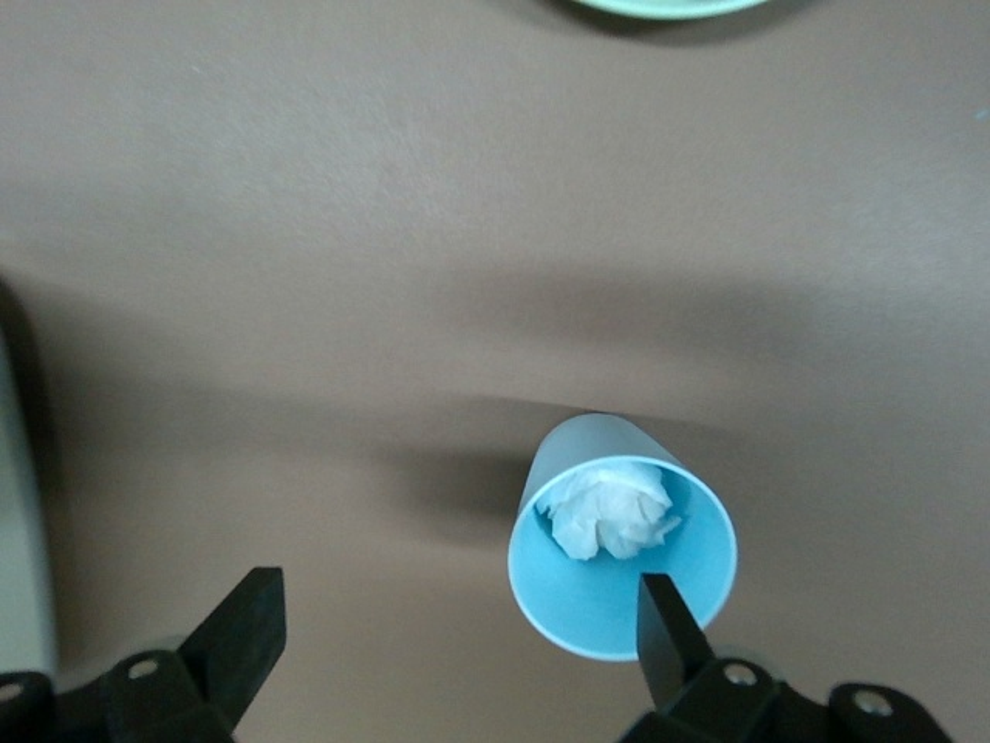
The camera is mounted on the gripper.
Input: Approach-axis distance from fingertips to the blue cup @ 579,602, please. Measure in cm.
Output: 6.9 centimetres
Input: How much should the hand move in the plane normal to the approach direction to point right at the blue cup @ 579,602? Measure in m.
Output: 0.041 metres right, then 0.032 metres down
